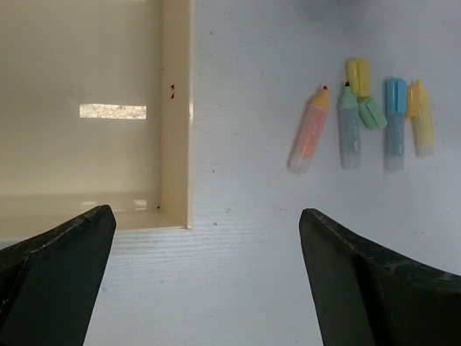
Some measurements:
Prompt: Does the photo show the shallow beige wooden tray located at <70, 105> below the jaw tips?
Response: No.

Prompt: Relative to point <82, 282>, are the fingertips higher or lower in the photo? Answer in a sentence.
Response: The fingertips are higher in the photo.

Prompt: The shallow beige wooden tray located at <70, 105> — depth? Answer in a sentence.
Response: The camera sees the shallow beige wooden tray located at <70, 105> at a depth of 0.294m.

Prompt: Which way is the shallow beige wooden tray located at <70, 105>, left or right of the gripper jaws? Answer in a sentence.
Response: To line up with the shallow beige wooden tray located at <70, 105>, the gripper must shift left.

